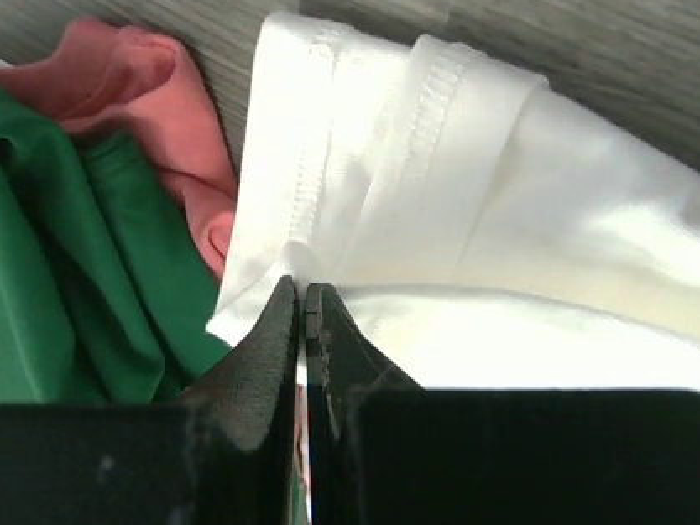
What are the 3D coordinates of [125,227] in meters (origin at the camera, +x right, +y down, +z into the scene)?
(-0.068, -0.011, 0.197)

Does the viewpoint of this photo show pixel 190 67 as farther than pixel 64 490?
Yes

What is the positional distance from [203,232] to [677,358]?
132 millimetres

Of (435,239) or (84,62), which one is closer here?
(435,239)

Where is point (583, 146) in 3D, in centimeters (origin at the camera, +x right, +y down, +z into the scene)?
(4.8, -2.4, 13.6)

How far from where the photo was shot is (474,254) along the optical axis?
0.521 feet

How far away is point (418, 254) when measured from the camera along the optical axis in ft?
0.54

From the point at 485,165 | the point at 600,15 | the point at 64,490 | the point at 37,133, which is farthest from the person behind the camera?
the point at 37,133

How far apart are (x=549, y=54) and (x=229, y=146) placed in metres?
0.11

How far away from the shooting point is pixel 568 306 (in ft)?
0.50

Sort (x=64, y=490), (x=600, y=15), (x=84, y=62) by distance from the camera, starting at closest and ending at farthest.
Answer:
(x=64, y=490) → (x=600, y=15) → (x=84, y=62)

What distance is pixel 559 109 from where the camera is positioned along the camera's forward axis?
137 mm

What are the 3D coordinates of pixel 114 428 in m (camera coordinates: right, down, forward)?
(-0.012, 0.008, 0.033)

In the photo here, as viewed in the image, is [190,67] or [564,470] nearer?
[564,470]

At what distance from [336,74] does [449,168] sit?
0.04 meters

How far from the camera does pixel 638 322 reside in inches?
5.83

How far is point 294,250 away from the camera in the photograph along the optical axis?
183 millimetres

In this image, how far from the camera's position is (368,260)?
172 mm

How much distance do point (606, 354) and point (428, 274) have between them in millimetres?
44

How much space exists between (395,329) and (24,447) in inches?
5.58

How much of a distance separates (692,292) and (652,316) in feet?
0.03

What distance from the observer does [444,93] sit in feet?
0.47

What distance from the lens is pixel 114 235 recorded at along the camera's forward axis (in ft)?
0.65
